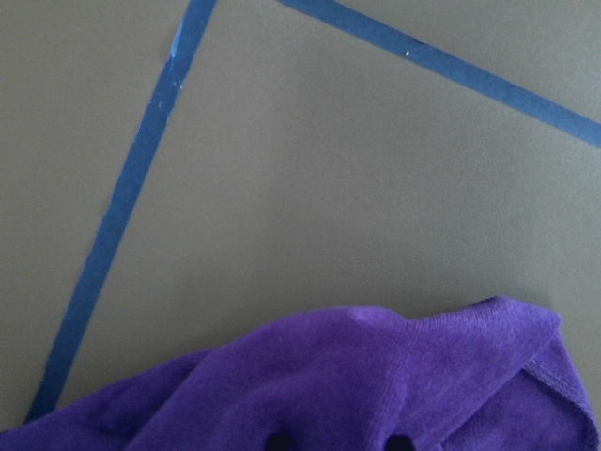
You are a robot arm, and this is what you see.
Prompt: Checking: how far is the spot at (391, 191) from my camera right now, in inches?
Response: around 7.5 inches

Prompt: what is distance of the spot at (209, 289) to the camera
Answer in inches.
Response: around 7.2 inches

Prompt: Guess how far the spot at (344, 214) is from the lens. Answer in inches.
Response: around 7.4 inches

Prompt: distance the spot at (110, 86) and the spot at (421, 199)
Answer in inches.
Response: around 5.5 inches

